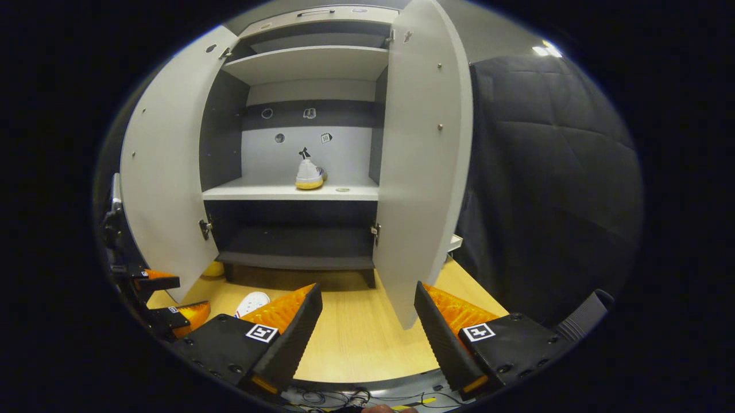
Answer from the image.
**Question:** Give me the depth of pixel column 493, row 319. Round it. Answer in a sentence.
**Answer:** Seen from the camera, pixel column 493, row 319 lies at a depth of 3 inches.

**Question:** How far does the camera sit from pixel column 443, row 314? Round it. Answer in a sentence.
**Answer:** The distance from the camera to pixel column 443, row 314 is 4 inches.

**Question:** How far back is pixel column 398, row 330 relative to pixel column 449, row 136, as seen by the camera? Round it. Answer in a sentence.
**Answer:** Pixel column 398, row 330 is more remote from the camera than pixel column 449, row 136 by 8 inches.

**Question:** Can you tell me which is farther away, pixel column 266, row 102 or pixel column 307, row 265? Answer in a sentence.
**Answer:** Depth comparison of pixel column 266, row 102 and pixel column 307, row 265: the farther is pixel column 266, row 102.

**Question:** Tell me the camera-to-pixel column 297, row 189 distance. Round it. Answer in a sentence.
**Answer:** In camera coordinates, pixel column 297, row 189 has a depth of 16 inches.

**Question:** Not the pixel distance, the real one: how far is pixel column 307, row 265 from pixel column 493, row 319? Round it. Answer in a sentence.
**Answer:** The Euclidean distance from pixel column 307, row 265 to pixel column 493, row 319 measures 16 inches.

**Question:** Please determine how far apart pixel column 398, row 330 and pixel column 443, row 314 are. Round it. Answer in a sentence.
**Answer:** Between pixel column 398, row 330 and pixel column 443, row 314, the distance is 14 inches.

